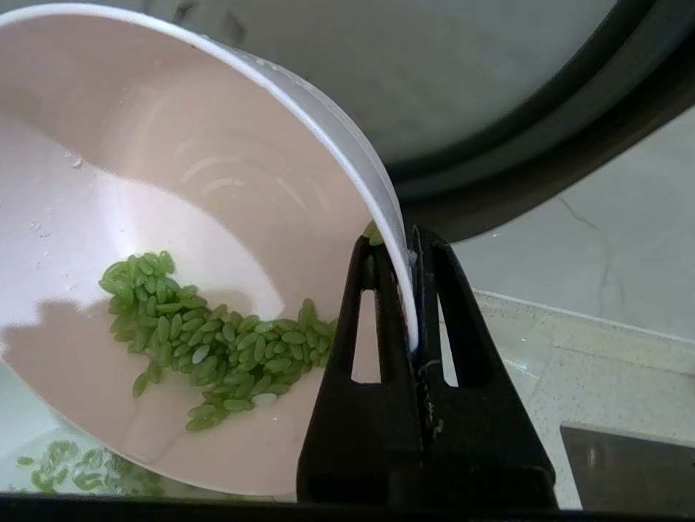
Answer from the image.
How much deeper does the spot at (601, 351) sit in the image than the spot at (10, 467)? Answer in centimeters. 28.5 cm
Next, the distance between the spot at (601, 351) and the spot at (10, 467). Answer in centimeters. 53.7 cm
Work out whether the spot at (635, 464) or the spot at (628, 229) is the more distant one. the spot at (635, 464)
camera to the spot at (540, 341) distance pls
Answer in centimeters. 50.6 cm
